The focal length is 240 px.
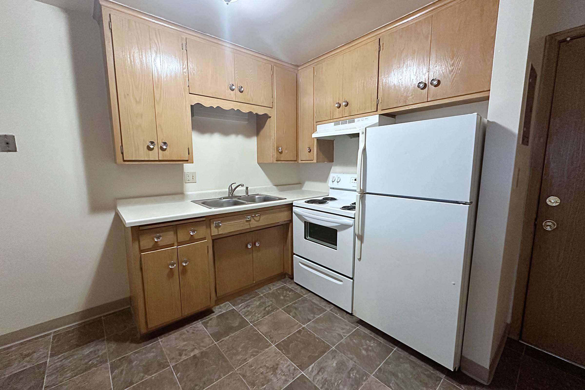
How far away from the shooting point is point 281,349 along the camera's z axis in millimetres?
1655

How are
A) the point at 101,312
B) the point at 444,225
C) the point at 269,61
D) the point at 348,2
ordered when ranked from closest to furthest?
1. the point at 444,225
2. the point at 348,2
3. the point at 101,312
4. the point at 269,61

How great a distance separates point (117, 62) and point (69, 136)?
0.68m

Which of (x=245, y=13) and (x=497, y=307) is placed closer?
(x=497, y=307)

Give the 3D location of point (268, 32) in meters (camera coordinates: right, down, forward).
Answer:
(-0.20, -1.36, 2.02)

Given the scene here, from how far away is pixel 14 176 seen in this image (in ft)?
5.42

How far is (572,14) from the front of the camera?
140 centimetres

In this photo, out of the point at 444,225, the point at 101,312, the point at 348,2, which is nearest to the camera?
the point at 444,225

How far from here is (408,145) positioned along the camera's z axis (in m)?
1.49

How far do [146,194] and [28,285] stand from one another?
3.24 feet

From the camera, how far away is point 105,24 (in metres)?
1.62

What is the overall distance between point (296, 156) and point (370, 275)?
62.9 inches

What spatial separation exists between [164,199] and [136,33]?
130 cm

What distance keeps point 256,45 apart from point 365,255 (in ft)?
6.91

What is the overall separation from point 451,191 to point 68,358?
2.60 m

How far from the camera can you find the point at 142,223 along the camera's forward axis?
1.58m

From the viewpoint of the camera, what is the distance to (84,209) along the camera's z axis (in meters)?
1.91

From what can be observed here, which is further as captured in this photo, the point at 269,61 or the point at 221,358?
the point at 269,61

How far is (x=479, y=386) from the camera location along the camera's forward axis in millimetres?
1373

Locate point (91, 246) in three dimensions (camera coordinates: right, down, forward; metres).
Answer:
(-1.63, 0.42, 1.97)

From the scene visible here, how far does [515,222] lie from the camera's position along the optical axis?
1.51 m

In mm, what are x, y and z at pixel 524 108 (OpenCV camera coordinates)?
(1246, -467, 1299)

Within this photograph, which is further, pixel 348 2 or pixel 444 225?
pixel 348 2
